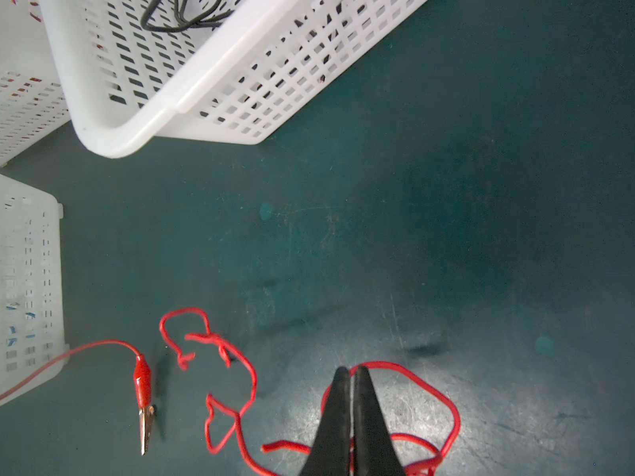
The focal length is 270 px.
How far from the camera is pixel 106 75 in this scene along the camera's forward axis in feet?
0.570

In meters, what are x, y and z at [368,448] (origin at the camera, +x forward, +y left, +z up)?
(0.064, -0.013, -0.047)

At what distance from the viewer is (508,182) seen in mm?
148

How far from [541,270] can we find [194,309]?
10.40 inches

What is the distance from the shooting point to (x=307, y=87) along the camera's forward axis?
0.617 feet

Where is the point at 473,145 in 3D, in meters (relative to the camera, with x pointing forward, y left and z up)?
(0.158, -0.100, 0.055)

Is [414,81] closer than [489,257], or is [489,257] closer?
[489,257]

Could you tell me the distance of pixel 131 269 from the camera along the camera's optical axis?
302 mm

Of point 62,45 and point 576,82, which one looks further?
point 62,45

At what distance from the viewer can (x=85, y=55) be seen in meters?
0.172

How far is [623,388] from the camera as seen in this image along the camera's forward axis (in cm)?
12.0

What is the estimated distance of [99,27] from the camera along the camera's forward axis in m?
0.190

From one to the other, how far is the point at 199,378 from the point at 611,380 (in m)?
0.288

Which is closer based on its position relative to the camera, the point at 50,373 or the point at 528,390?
the point at 528,390

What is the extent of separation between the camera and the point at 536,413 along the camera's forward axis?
0.449 feet

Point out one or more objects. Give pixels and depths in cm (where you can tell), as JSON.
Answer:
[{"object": "kinked red cable", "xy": [254, 381]}, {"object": "dull green mat", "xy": [494, 206], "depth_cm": 15.1}]

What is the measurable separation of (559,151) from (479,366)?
128mm

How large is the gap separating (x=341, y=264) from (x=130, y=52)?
0.652ft
